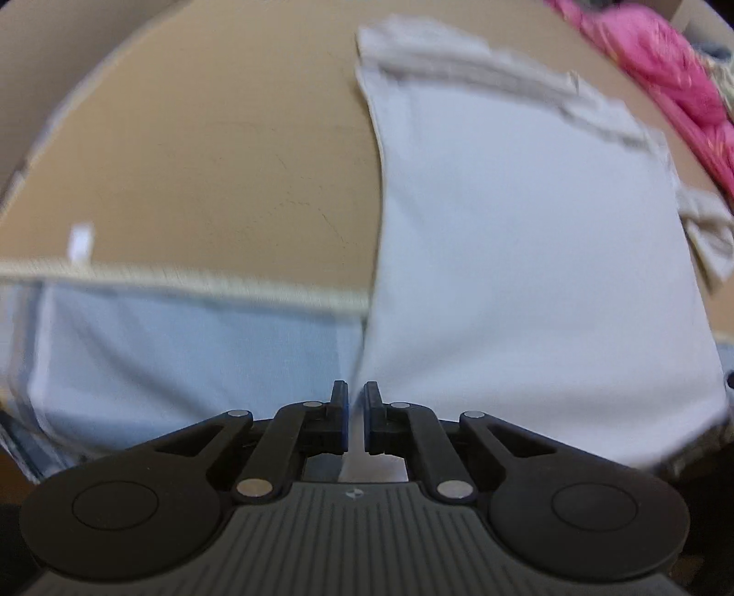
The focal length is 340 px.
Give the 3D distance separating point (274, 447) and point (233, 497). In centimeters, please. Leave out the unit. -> 2.1
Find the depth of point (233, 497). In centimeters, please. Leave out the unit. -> 5.6
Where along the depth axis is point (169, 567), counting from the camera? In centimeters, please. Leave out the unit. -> 3.4
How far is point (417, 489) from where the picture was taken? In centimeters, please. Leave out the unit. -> 6.2
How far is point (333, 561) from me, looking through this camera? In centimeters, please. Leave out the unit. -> 4.2
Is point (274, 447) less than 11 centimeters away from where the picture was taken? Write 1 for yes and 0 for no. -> 1
